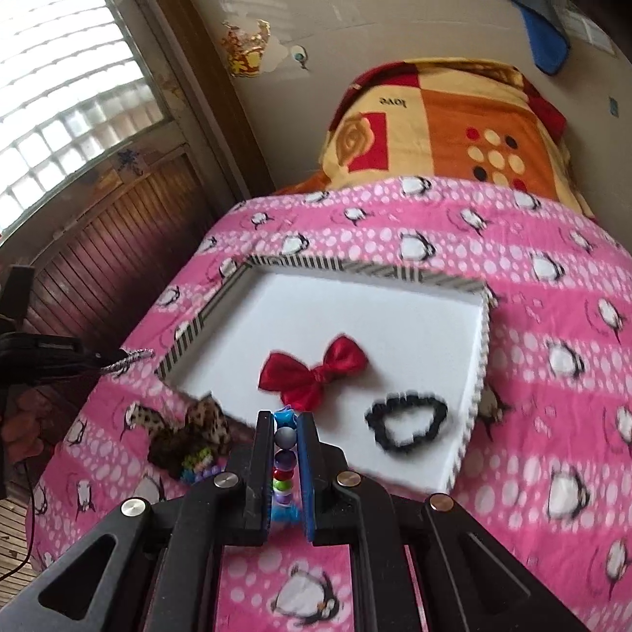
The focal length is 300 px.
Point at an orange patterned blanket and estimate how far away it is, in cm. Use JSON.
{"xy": [445, 136], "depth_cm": 39.2}
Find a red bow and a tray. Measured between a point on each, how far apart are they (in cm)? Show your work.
Red bow: pixel (312, 372), depth ≈ 28.8 cm
Tray: pixel (324, 311), depth ≈ 36.2 cm
Difference in the image plane ≈ 7.1 cm
Depth difference = 36.2 - 28.8 = 7.4 cm
Straight-line distance = sqrt(difference in the image plane^2 + depth difference^2) = sqrt(7.1^2 + 7.4^2) = 10.3 cm
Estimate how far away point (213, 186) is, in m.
0.729
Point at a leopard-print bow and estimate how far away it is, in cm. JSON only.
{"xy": [205, 423], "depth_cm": 27.2}
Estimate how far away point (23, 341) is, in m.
0.176
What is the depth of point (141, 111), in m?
0.486
